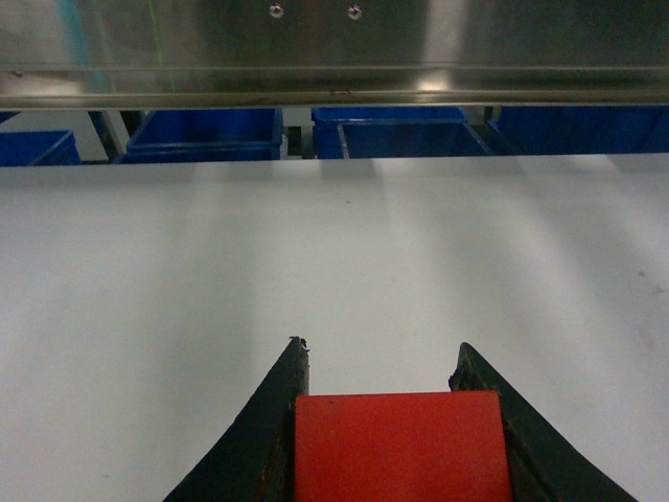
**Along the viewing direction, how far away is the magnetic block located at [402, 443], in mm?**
66

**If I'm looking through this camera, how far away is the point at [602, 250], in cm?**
36.6

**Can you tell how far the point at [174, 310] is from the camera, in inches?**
12.2

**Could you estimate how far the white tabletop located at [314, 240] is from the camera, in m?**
0.361

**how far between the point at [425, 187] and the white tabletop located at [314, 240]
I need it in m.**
0.131

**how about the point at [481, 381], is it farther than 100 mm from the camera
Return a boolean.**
false

